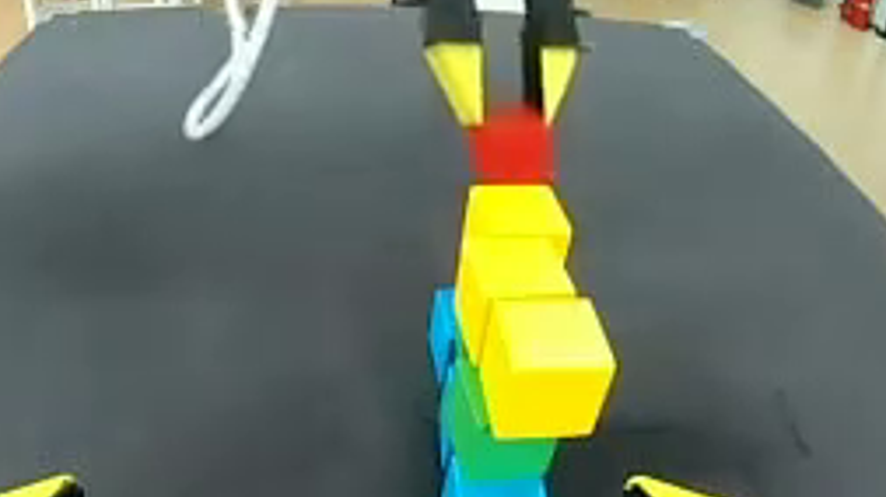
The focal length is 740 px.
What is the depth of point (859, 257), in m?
0.395
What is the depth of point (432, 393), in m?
0.302
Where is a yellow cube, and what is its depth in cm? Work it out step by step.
Position in the image: (548, 362)
Edge pixels: (548, 299), (548, 435)
Size in the image = 435 - 299 = 136 px
True size ≈ 3.9 cm
Distance = focal length · true size / size in the image = 740 · 3.9 / 136 = 21.2 cm
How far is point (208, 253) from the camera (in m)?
0.373
